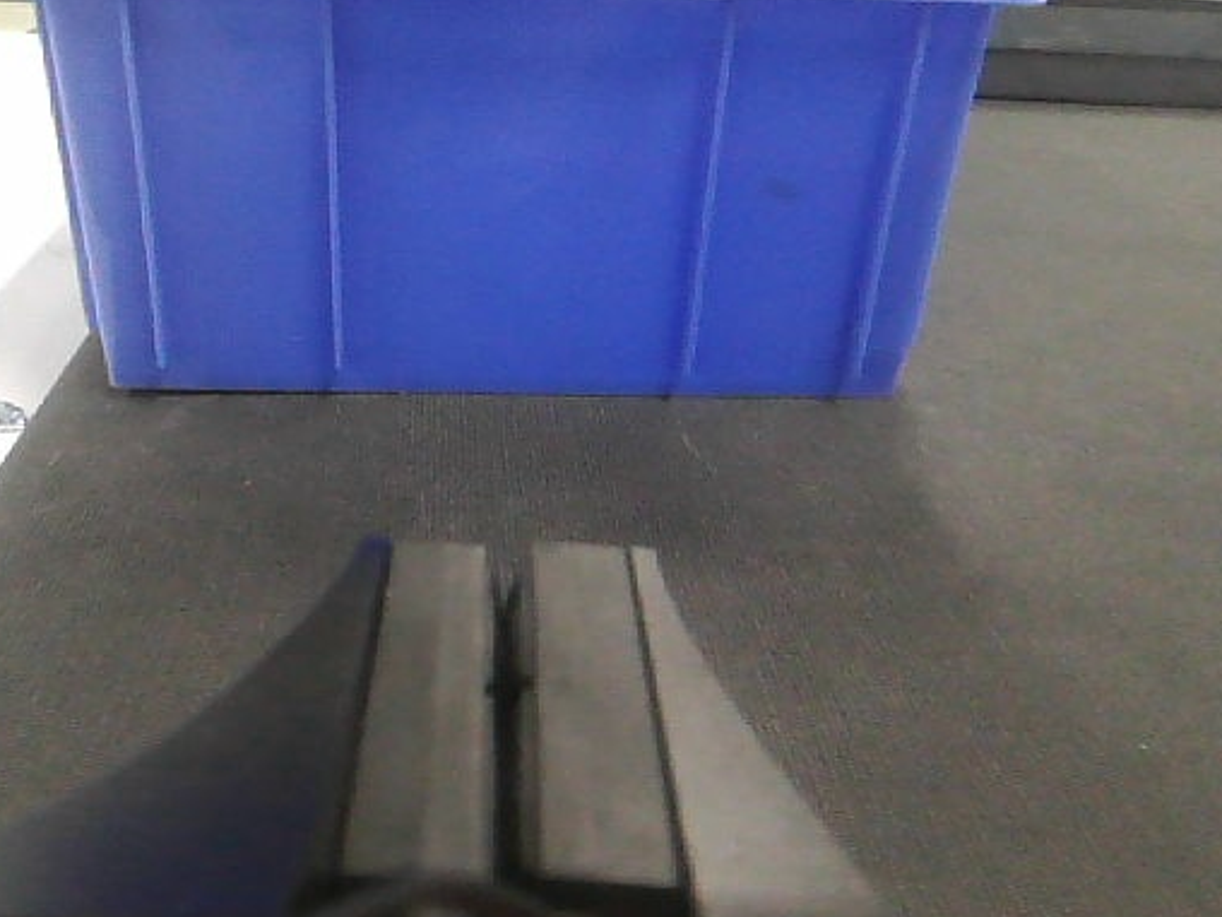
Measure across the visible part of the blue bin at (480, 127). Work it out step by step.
Physical span ≈ 31.5 cm
Edge pixels: (59, 123), (961, 133)
Span in pixels = √((961 - 59)² + (133 - 123)²) = 902 px
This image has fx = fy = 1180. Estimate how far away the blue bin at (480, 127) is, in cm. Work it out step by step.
Depth = focal length × physical span / span in pixels = 1180 × 31.5 / 902 = 41.2 cm
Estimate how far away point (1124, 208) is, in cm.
74.2
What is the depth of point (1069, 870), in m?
0.266
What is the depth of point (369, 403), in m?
0.451
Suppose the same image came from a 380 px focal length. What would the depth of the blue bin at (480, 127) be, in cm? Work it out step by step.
Depth = focal length × physical span / span in pixels = 380 × 31.5 / 902 = 13.3 cm
